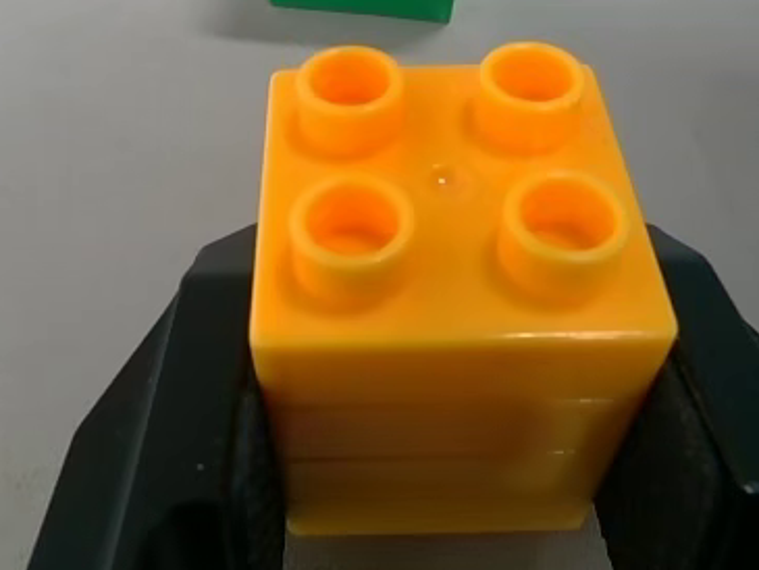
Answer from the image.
[request] In this image, is the yellow-orange plastic studded cube narrower than 13 mm? (Y/N)
[reply] N
